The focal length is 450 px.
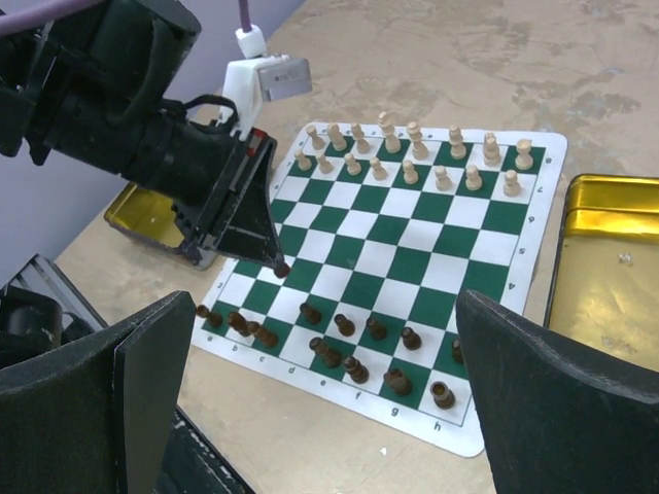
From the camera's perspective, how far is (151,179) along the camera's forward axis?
31.1cm

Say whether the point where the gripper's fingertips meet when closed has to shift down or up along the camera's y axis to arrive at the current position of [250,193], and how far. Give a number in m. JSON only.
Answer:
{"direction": "up", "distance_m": 0.060}

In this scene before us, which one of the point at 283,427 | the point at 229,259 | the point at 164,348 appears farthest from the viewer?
the point at 229,259

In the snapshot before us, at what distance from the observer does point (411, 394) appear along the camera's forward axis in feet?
1.247

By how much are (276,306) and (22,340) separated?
0.237 m

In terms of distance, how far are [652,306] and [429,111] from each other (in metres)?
0.326

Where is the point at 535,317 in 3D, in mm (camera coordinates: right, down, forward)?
(175, 60, 377)

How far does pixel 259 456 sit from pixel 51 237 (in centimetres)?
53.0

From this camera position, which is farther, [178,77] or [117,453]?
[178,77]

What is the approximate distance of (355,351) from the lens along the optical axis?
42.0 centimetres

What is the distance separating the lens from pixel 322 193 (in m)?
0.545

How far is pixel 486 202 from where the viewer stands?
455 millimetres

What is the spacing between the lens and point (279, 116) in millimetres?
664

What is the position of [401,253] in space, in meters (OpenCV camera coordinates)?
(0.073, 0.007, 0.459)

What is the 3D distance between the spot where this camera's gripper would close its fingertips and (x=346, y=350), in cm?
28.7

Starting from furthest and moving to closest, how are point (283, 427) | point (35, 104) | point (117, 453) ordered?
point (283, 427), point (35, 104), point (117, 453)

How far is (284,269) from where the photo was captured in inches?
16.37

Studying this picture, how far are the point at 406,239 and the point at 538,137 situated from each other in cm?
17.9

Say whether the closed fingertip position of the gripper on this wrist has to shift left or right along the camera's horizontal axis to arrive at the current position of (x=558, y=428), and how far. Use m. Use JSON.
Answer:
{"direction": "right", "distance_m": 0.045}

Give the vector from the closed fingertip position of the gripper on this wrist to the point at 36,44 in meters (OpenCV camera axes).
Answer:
(-0.167, -0.134, 0.107)

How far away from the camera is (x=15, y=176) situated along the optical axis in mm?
640

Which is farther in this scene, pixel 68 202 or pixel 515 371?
pixel 68 202

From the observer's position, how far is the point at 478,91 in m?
0.545

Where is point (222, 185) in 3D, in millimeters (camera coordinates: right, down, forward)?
(-78, -45, 327)

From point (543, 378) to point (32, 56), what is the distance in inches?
11.94

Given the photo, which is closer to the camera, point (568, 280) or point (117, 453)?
point (117, 453)

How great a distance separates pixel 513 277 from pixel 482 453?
0.153 m
